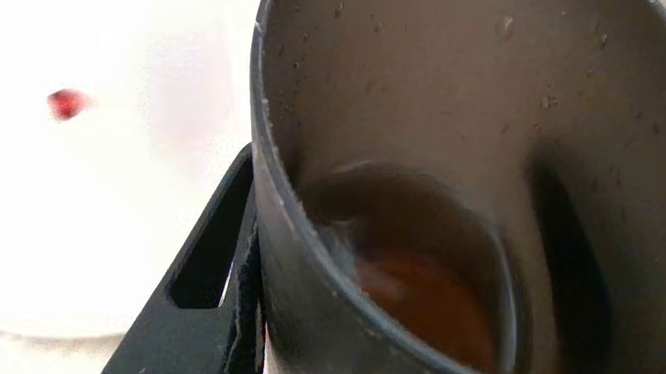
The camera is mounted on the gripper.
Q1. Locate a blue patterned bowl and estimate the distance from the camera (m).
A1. I don't see a blue patterned bowl.

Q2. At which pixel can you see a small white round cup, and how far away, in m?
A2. I can't tell, because I don't see any small white round cup.

